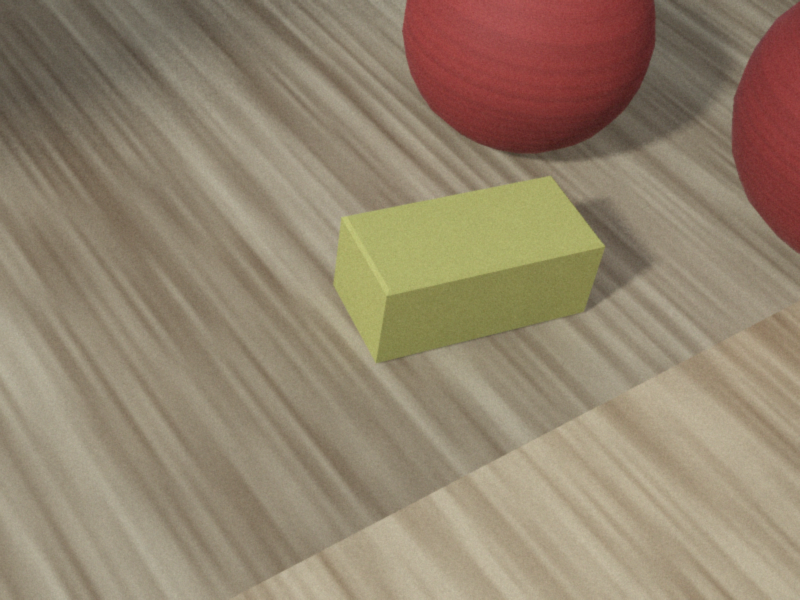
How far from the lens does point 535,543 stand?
0.24 m

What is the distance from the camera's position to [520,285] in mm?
275

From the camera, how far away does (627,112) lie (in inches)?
13.97

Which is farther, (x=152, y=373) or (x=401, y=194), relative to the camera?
(x=401, y=194)

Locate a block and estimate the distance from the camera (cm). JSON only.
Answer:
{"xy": [464, 266], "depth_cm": 26.6}

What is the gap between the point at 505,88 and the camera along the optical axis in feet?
0.98

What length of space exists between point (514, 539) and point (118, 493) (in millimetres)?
79

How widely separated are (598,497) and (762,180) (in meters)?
0.09

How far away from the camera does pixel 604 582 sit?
239 mm

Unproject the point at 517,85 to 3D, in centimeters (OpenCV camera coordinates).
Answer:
(2.9, -5.2, 29.6)

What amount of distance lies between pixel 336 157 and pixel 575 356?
8.7 cm

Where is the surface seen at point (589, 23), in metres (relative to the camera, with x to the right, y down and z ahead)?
(0.046, -0.066, 0.292)

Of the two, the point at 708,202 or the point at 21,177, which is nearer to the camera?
the point at 21,177

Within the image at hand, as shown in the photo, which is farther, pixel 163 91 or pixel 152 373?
pixel 163 91

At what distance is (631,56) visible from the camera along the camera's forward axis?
0.991ft

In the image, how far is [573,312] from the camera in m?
0.29

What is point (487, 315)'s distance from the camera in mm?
277

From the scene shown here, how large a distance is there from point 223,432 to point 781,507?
0.390 feet
